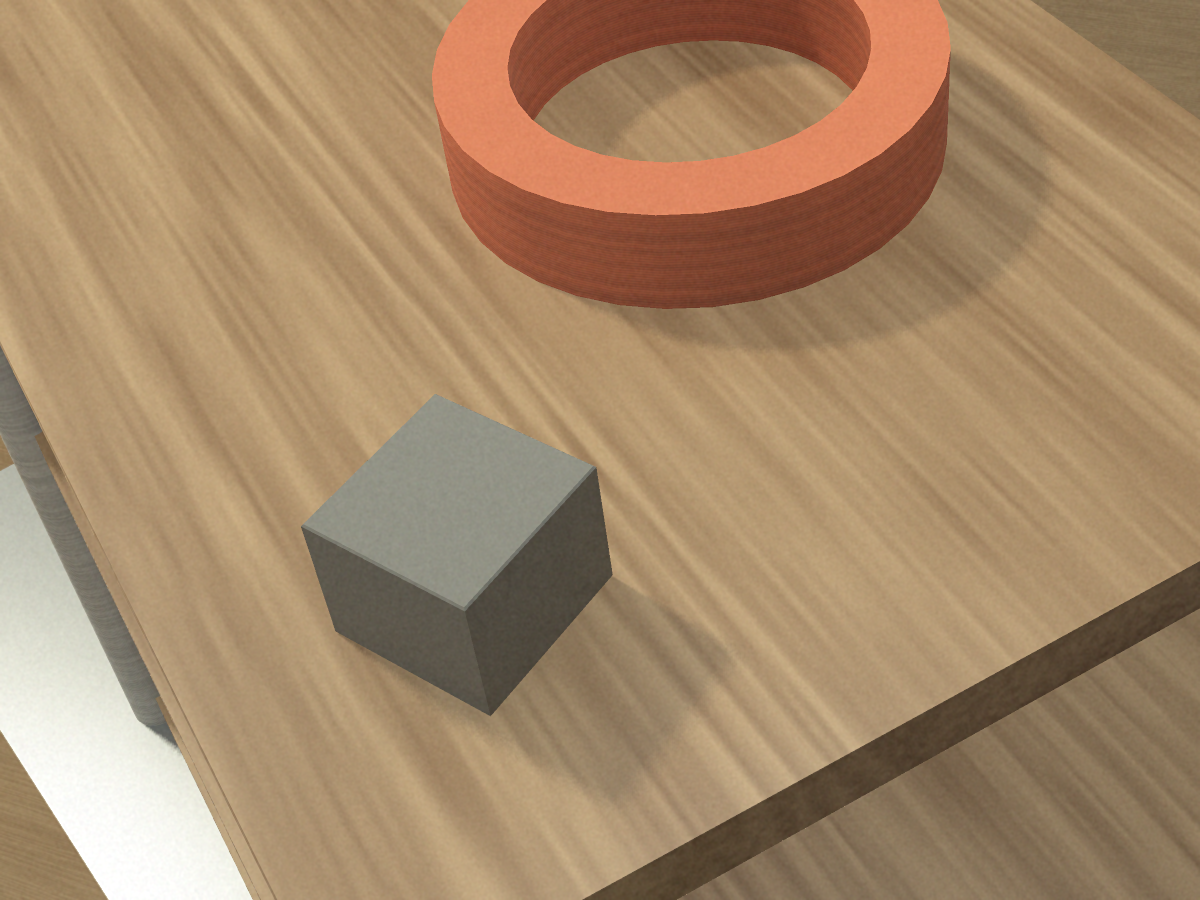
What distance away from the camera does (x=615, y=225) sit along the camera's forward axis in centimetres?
35.9

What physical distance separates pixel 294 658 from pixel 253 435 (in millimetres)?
56

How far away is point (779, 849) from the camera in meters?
0.437

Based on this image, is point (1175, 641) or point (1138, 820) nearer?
point (1138, 820)

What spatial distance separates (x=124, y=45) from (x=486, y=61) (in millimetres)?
113

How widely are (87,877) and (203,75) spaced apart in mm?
1394

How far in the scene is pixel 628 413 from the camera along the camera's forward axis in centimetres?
35.4

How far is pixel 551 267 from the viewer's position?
37.6 cm

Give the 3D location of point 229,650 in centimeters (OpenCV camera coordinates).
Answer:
(-6.4, 3.5, 32.4)

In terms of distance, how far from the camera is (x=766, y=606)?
318 millimetres

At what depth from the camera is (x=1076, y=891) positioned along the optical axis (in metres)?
0.422

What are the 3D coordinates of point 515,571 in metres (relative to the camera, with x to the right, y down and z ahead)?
(-0.013, 0.019, 0.297)

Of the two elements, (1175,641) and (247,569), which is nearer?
(247,569)

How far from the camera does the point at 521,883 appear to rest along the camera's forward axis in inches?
11.27

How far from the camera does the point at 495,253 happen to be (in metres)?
0.389

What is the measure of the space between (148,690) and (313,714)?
35.8 centimetres

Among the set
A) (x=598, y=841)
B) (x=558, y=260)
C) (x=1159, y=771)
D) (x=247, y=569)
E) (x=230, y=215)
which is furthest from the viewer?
(x=1159, y=771)

